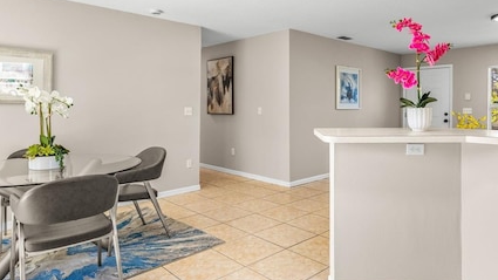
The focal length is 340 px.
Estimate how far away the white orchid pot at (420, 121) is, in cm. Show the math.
Edge pixels: (405, 117), (432, 117)
Real size: about 18.1 cm
Size in pixels = 432 - 405 = 27 px
Distance from the camera = focal length * real size / size in pixels = 340 * 18.1 / 27 = 227.9 cm
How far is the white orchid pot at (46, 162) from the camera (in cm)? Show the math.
Edge pixels: (27, 164), (60, 162)
Real size: about 22.8 cm
Size in pixels = sqrt((60 - 27)^2 + (164 - 162)^2) = 33 px
Distance from the camera = focal length * real size / size in pixels = 340 * 22.8 / 33 = 234.9 cm
